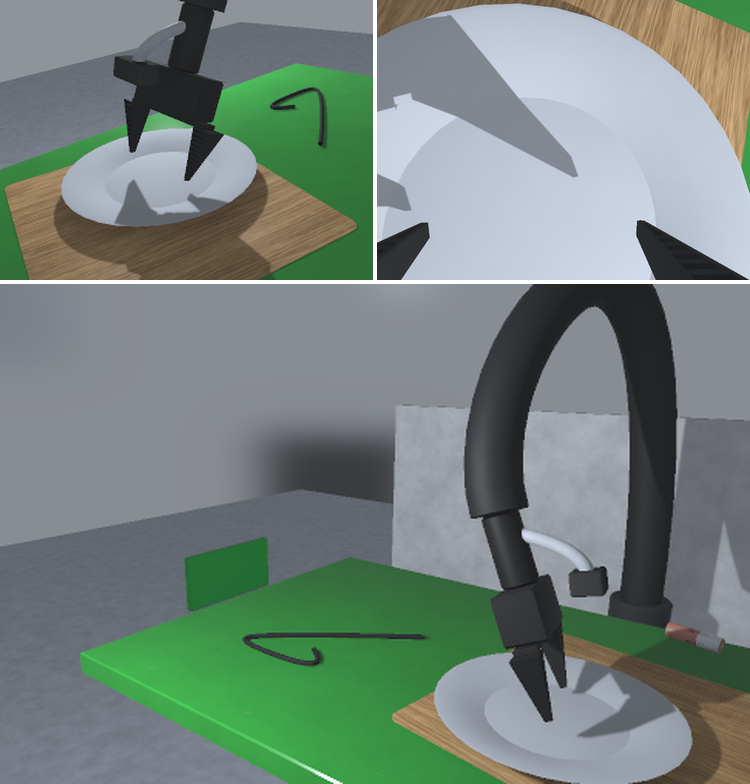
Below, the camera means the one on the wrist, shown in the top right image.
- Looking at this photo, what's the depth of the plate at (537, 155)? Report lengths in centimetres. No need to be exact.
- Somewhere near 14 centimetres.
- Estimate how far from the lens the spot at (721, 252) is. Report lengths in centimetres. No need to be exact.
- Roughly 13 centimetres from the viewpoint.
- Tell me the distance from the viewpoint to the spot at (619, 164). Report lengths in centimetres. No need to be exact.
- It's roughly 14 centimetres from the lens.
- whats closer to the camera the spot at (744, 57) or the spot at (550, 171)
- That's the spot at (550, 171).
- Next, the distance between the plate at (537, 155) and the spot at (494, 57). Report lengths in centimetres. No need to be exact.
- roughly 6 centimetres
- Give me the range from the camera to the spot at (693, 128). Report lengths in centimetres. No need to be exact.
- Roughly 14 centimetres from the viewpoint.
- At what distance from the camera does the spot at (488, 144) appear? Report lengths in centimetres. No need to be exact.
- Roughly 13 centimetres.
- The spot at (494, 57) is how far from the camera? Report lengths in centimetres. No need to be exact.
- 13 centimetres.
